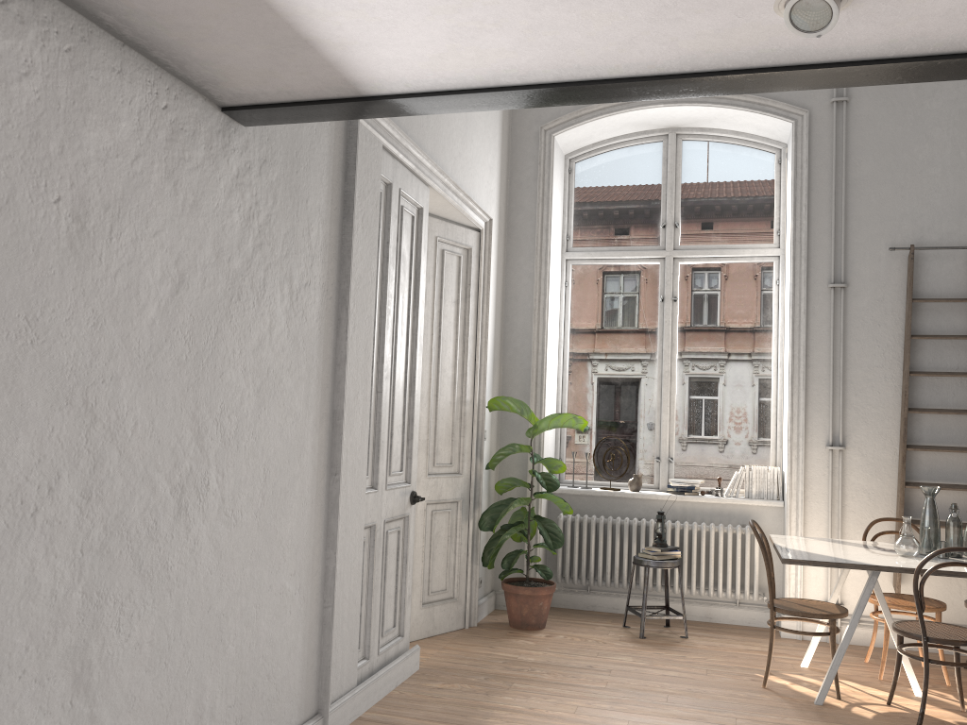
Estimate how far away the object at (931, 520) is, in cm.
487.8
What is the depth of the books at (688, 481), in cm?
653.4
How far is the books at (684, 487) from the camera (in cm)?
652.8
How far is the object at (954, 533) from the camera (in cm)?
474.1
